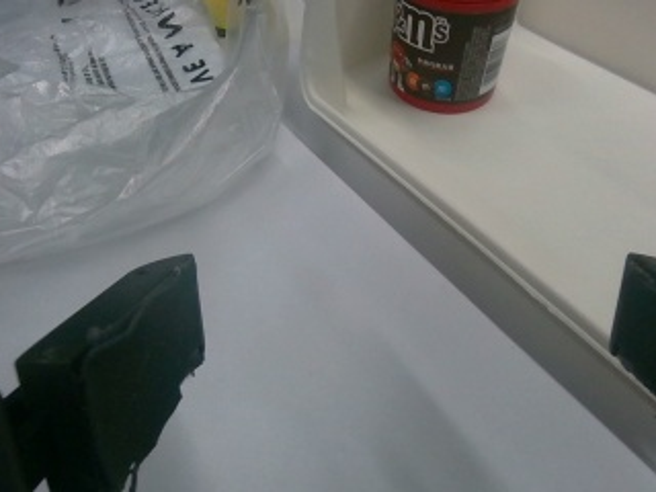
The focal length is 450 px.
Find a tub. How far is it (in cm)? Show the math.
Pixel: (452, 50)
Endpoints: (392, 57), (501, 57)
Size in pixels = 501 - 392 = 109 px
True size ≈ 5.8 cm
Distance = focal length * true size / size in pixels = 450 * 5.8 / 109 = 23.9 cm
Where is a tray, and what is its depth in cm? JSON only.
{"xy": [593, 154], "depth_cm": 23.9}
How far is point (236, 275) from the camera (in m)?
0.18
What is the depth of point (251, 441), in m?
0.15
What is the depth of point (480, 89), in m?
0.25
